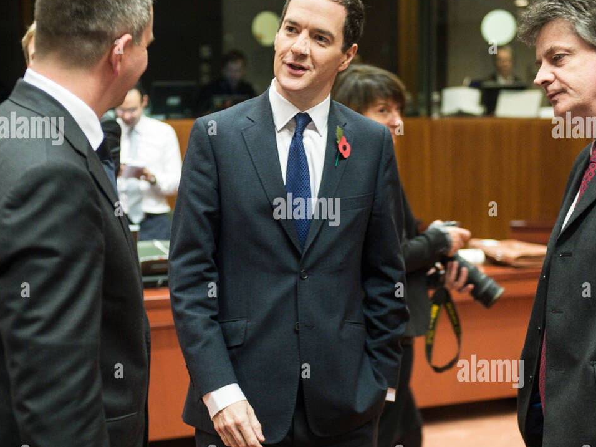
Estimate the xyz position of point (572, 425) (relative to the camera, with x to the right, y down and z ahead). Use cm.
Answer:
(58, 43, 164)

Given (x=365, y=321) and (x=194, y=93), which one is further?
(x=194, y=93)

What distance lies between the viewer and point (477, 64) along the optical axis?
22.2 feet

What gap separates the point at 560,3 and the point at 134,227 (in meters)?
2.50

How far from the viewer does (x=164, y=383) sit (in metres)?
3.65

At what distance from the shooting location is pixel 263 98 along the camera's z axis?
6.21 ft

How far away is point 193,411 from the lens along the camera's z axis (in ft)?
5.93

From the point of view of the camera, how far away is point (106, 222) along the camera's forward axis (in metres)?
1.26

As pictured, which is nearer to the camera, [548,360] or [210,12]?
[548,360]

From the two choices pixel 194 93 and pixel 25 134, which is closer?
pixel 25 134

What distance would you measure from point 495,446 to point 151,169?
2521mm

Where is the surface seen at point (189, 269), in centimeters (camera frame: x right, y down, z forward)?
(-24, 10, 173)

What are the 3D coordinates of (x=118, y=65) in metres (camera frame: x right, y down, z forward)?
(-0.30, -0.27, 1.35)

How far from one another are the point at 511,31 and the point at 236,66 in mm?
2459

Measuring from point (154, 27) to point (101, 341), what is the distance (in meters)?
4.83

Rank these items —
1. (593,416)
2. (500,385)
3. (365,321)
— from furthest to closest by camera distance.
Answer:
(500,385), (365,321), (593,416)

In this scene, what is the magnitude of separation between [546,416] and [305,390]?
1.76ft

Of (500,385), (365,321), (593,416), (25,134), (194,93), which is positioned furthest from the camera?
(194,93)

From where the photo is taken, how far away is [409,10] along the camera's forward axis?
650 cm

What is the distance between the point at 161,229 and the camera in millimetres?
4678

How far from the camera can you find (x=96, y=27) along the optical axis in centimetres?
130

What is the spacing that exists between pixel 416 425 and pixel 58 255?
188cm

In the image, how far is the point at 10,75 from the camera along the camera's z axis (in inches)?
216
